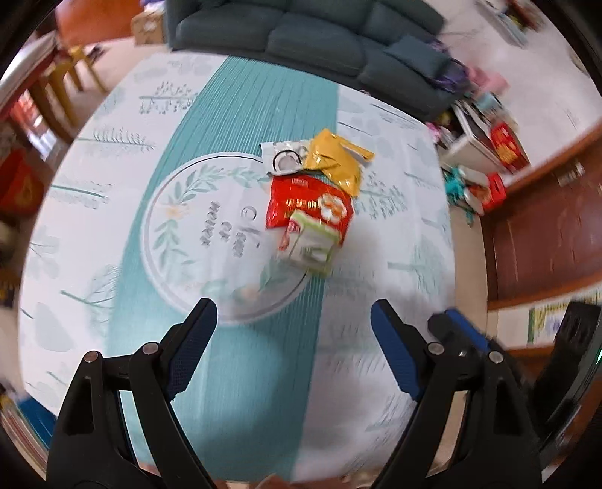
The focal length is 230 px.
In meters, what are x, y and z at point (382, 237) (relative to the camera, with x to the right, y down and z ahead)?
(0.110, 0.002, 0.284)

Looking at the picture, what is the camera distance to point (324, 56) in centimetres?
103.5

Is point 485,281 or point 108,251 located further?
point 485,281

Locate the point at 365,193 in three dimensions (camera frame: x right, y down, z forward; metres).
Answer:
(0.092, -0.056, 0.298)

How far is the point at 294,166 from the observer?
0.264 meters

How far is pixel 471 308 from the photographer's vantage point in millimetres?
1212

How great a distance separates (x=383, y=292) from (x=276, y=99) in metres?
0.313

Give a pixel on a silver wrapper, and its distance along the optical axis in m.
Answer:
(284,157), 0.260 m

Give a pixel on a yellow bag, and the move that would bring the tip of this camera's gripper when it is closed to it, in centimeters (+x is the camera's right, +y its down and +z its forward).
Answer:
(338,161), offset (5.2, -12.6, 14.1)

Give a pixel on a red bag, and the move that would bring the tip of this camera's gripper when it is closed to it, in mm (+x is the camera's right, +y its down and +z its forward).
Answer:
[310,205], offset (15, -68, 118)

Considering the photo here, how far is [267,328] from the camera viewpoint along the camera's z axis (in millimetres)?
213

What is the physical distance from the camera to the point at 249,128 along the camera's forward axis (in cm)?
28.2

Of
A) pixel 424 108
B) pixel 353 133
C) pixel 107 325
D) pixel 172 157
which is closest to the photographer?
pixel 107 325

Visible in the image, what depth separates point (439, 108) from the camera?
4.125ft

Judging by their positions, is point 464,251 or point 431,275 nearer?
point 431,275

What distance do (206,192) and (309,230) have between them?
11.9 cm

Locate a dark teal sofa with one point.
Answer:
(309, 34)

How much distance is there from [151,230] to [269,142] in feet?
0.546

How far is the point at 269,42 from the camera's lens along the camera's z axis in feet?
3.198

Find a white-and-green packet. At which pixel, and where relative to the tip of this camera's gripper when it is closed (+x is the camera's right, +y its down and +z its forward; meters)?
[310,246], offset (0.015, -0.023, 0.118)

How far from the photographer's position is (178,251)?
0.211 m

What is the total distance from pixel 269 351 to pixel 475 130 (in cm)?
180.9
